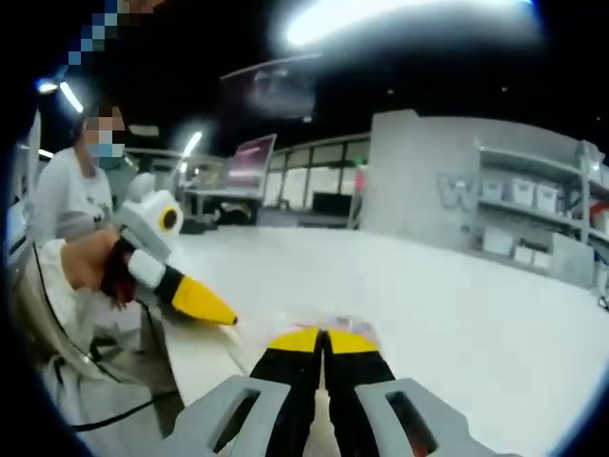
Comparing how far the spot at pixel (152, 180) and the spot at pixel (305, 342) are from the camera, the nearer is the spot at pixel (305, 342).
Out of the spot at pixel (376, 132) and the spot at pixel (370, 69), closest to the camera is the spot at pixel (370, 69).
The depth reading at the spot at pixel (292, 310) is 22.3 centimeters.
